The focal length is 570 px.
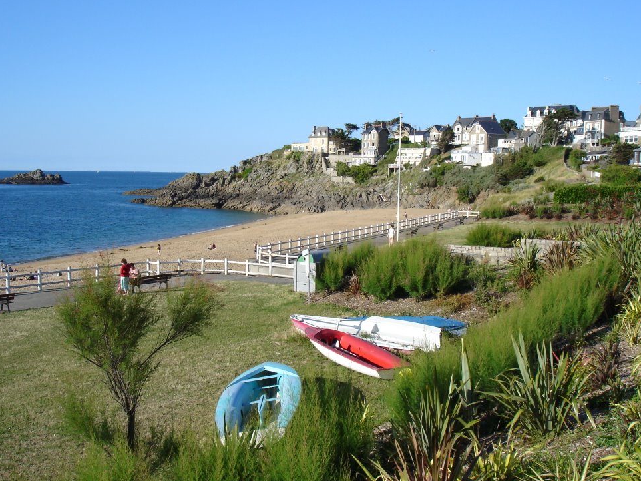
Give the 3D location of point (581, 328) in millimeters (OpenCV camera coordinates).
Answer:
(4853, 1641, 10617)

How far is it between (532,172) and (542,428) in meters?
76.6

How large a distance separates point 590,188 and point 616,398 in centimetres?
3627

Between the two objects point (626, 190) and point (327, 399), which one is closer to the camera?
point (327, 399)

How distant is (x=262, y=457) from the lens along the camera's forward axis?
5.45 meters

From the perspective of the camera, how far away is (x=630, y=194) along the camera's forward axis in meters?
34.5

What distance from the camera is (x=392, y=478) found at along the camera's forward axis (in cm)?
550

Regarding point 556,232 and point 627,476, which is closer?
point 627,476

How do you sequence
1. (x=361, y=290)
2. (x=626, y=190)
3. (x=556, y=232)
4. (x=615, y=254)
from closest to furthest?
1. (x=615, y=254)
2. (x=361, y=290)
3. (x=556, y=232)
4. (x=626, y=190)

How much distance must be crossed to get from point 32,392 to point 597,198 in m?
35.3

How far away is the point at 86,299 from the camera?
301 inches

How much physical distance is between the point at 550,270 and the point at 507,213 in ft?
86.4

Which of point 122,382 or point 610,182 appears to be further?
point 610,182

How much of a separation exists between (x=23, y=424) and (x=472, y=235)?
64.4 ft

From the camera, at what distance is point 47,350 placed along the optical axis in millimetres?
13606

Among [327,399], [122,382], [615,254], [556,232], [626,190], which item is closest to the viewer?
[327,399]

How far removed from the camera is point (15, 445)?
28.5 ft

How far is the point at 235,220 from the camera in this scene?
79300mm

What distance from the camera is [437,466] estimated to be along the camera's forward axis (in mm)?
5374

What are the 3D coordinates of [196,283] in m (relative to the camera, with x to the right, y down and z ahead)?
(-2.09, 0.72, 9.56)

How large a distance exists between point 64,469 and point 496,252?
17488 millimetres

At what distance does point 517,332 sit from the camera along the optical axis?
9.08 metres

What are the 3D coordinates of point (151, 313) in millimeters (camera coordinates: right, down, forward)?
(-2523, 1088, 8476)
